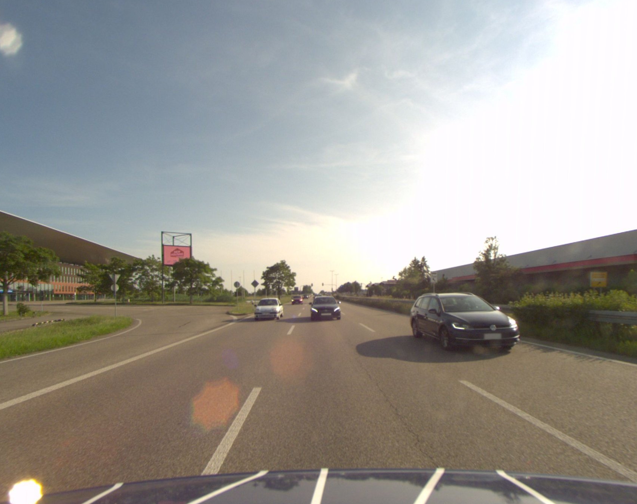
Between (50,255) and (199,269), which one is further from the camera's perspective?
(199,269)

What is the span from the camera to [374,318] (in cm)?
2113

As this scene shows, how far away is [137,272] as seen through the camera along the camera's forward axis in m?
77.0

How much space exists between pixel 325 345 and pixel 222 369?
4.08 metres

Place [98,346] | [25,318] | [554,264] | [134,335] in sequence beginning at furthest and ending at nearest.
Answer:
[554,264]
[25,318]
[134,335]
[98,346]

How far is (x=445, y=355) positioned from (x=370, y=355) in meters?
1.96

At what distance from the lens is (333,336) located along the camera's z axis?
1319 centimetres

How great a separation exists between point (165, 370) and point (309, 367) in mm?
3427

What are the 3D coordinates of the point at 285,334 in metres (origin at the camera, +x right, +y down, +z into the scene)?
(-1.43, 3.54, 14.29)

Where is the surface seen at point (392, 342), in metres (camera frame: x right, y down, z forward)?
(2.45, 3.01, 10.98)

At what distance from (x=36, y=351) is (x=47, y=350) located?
47 centimetres

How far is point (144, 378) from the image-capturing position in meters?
7.14

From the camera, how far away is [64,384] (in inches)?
275

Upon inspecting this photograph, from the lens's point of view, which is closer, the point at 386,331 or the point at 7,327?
the point at 386,331

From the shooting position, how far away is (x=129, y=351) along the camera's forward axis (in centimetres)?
1126

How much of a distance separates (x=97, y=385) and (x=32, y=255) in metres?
41.3

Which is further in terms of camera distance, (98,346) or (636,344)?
(98,346)

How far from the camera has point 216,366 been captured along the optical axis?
8.11 meters

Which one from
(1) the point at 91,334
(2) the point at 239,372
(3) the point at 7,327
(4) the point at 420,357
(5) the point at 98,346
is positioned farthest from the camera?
(3) the point at 7,327

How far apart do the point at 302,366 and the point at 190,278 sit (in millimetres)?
60171

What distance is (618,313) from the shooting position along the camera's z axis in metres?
8.39

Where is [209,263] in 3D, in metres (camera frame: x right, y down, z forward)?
(-20.90, 2.47, 66.08)

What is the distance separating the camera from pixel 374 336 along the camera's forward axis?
1261cm
